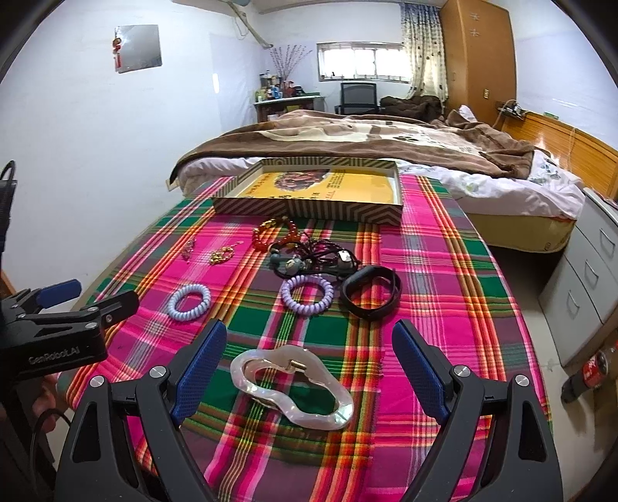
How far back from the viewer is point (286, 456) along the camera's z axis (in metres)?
0.123

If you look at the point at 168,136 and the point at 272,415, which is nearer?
the point at 272,415

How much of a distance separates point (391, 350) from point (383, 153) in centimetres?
81.5

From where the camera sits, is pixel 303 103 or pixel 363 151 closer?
pixel 363 151

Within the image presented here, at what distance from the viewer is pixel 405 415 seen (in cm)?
13.7

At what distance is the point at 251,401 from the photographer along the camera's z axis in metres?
0.159

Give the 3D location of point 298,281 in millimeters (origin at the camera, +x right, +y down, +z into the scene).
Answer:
(-9, 24, 254)

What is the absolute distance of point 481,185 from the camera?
24.43 inches

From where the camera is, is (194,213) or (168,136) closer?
(194,213)

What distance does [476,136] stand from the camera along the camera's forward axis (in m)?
1.176

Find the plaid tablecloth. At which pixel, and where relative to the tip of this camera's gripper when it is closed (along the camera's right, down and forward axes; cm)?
[425, 270], offset (13.8, -2.3, 12.7)

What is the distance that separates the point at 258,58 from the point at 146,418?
3.320 metres

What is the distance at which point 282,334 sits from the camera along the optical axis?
21.0 cm

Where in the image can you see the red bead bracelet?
(276, 234)

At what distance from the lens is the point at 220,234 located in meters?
0.356

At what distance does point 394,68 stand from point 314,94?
1065 mm

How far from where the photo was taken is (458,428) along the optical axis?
0.045 m

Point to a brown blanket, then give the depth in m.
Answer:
(367, 139), 1.005 m

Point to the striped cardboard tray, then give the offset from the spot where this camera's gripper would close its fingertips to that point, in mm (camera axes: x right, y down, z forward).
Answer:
(309, 209), offset (2, -112, 223)

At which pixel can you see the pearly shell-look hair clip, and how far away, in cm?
(292, 390), 16.6 cm

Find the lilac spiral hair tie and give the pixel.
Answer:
(307,295)

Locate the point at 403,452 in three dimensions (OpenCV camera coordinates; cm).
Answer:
(6.7, 13.5, 11.5)

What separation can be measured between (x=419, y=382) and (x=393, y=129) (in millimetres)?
1510
